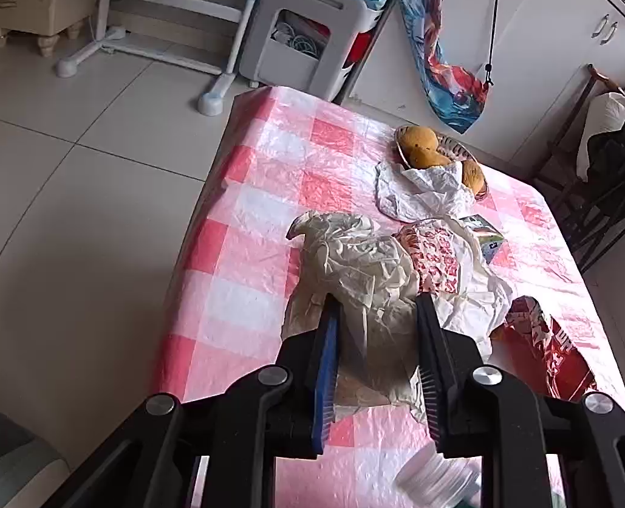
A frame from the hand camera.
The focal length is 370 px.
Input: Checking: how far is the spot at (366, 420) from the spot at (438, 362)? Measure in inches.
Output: 8 in
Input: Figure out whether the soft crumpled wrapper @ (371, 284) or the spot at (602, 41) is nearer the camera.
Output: The soft crumpled wrapper @ (371, 284)
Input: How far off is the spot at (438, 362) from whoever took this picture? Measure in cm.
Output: 8 cm
